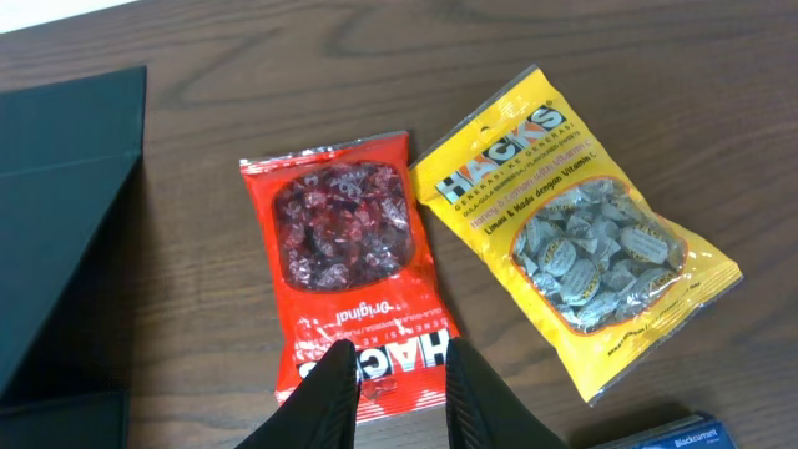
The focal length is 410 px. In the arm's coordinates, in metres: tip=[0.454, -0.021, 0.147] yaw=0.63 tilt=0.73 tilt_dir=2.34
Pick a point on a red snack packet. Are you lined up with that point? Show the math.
Red snack packet: at (344, 237)
Spot straight below the gripper: (424, 357)
Gap right in the image ≈ -0.046 m
Gap up in the image ≈ 0.067 m
Image right, in the arm's axes = (cos(yaw), sin(yaw)) = (cos(0.63), sin(0.63)) = (0.808, 0.589)
Image up, in the arm's axes = (-sin(yaw), cos(yaw)) = (-0.589, 0.808)
Move = gap right * image right + gap up * image up = -0.046 * (0.808, 0.589) + 0.067 * (-0.589, 0.808) = (-0.077, 0.027) m
Goal = tip + move = (0.454, -0.021) + (-0.077, 0.027) = (0.377, 0.006) m
Length of the move = sqrt((-0.077)^2 + 0.027^2) = 0.082 m
Lined up (within 0.02 m)? 0.082 >= 0.02, so no
